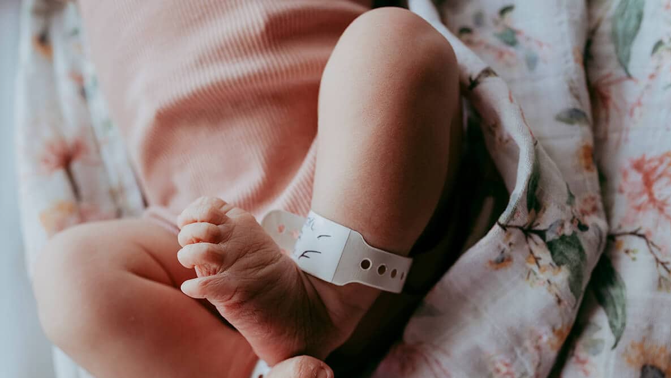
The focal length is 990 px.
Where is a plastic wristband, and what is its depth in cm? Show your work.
Location: (336, 251)
Edge pixels: (262, 221), (404, 280)
Span in the image = √((404 - 262)² + (280 - 221)²) = 154 px
Physical span ≈ 5.6 cm
Depth = focal length × physical span / span in the image = 990 × 5.6 / 154 = 36.0 cm
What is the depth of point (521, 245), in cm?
37.7
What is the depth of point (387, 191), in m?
0.355
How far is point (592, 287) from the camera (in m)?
0.395
